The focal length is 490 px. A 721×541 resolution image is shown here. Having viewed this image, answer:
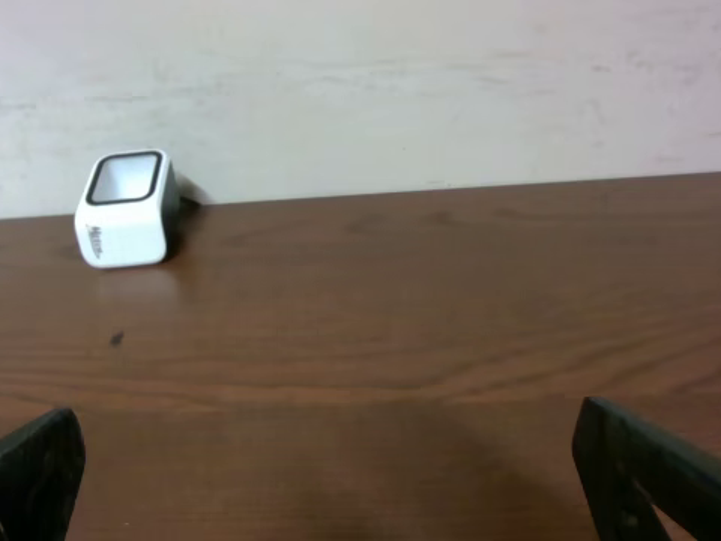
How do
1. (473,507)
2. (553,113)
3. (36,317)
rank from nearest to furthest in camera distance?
1. (473,507)
2. (36,317)
3. (553,113)

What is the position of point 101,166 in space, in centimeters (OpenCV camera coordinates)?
(-28.3, -11.4, 50.8)

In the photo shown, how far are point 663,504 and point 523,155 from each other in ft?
1.86

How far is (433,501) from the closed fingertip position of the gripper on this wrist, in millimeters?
193

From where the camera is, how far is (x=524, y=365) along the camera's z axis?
345 mm

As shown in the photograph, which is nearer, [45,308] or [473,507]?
[473,507]

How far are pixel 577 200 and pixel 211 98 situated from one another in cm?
43.5

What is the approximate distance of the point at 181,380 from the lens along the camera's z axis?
34.2 centimetres

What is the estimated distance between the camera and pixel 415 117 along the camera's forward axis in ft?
1.86

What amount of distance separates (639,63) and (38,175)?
2.361ft

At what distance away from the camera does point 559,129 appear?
58.3cm

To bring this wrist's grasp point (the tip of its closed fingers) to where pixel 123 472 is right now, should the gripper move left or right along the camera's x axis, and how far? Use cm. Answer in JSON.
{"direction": "left", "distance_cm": 13.2}

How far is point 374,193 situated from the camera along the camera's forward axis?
0.61m

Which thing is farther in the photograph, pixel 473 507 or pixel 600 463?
pixel 473 507

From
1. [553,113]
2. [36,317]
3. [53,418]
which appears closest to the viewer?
[53,418]

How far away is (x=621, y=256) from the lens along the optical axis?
1.529 ft

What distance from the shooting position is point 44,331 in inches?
15.65

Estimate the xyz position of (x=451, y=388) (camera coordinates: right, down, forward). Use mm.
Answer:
(59, 78, 330)

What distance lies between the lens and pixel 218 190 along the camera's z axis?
23.88 inches

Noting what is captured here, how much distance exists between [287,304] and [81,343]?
172 mm

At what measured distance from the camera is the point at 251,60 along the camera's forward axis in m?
0.53

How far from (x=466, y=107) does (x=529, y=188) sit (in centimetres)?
12.7

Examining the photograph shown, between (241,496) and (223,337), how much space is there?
14.6cm

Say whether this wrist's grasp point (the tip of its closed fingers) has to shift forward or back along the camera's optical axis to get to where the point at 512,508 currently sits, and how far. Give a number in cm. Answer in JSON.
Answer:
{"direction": "forward", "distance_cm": 16.2}

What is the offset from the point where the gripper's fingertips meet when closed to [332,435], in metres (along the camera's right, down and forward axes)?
(-0.009, 0.066, 0.204)

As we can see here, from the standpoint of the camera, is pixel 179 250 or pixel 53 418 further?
pixel 179 250

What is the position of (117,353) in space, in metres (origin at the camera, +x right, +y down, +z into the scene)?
(-0.192, 0.066, 0.369)
